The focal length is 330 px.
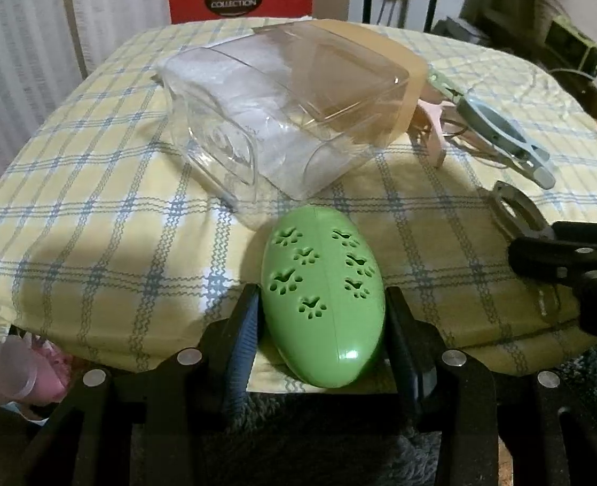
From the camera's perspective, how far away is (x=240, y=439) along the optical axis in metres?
0.09

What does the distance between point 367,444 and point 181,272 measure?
99mm

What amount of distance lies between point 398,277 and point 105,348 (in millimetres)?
127

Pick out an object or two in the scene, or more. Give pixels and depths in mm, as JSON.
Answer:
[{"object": "green case", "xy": [323, 300], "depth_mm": 101}]

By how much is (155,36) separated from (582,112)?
537 millimetres

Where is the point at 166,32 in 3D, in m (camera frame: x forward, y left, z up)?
(0.334, 0.175, 0.261)

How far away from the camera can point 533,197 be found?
0.17m

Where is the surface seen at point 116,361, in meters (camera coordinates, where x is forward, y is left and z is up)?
(0.110, 0.072, -0.048)

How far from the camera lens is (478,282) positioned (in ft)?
0.44

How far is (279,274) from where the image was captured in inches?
4.47

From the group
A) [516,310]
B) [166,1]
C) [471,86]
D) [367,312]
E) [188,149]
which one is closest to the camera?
[367,312]

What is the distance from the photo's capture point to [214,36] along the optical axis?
31.0 centimetres

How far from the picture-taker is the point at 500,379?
7.1 centimetres

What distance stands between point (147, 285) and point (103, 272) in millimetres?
26

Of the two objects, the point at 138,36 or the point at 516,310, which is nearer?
the point at 516,310

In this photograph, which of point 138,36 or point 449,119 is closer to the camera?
point 449,119

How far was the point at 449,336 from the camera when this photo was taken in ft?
0.38

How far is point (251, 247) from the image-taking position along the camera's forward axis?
146mm
